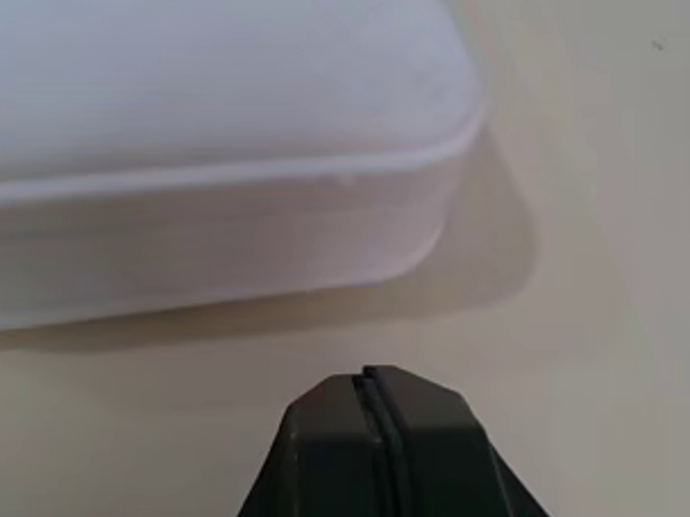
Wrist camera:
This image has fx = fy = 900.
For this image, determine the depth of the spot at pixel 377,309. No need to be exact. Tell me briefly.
Estimated at 12 cm.
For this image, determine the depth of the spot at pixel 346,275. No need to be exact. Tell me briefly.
Estimated at 11 cm.
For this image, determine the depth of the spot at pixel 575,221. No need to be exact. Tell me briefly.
Estimated at 13 cm.
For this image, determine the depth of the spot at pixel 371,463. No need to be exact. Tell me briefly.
Estimated at 7 cm.
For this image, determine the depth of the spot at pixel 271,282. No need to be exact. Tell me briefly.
Estimated at 11 cm.
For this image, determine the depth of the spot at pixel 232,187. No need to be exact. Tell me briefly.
Estimated at 9 cm.
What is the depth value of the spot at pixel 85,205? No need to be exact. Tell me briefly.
Close to 9 cm.
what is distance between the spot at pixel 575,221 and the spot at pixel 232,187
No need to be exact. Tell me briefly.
About 6 cm apart.
